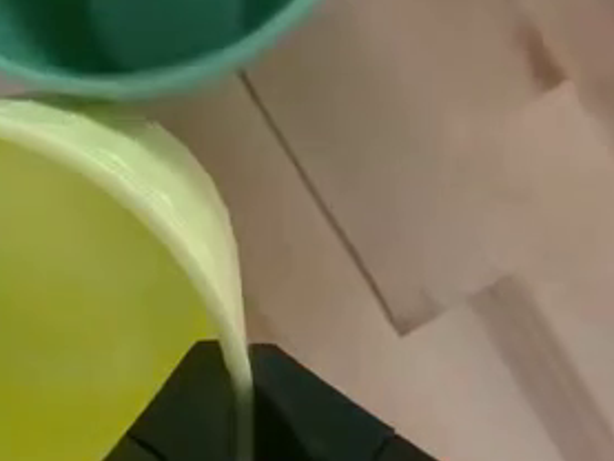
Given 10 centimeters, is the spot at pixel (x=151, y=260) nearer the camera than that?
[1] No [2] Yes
[1]

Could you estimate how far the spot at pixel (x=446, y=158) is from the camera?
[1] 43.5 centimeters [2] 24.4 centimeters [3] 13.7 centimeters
[2]

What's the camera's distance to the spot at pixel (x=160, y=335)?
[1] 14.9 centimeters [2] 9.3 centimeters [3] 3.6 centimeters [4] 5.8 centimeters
[1]

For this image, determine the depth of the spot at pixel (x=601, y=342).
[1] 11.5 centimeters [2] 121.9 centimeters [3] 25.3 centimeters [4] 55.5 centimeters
[3]

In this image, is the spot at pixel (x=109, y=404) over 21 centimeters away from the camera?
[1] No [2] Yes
[1]

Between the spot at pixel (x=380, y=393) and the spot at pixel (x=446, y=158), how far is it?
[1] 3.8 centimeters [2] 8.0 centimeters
[2]

